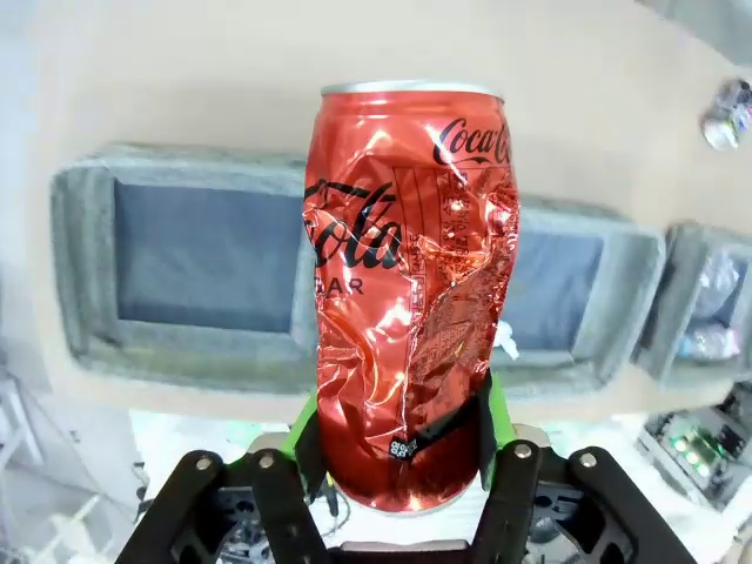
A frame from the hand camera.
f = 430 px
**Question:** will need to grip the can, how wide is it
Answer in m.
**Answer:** 0.050 m

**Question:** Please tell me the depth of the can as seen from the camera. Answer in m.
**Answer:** 0.101 m

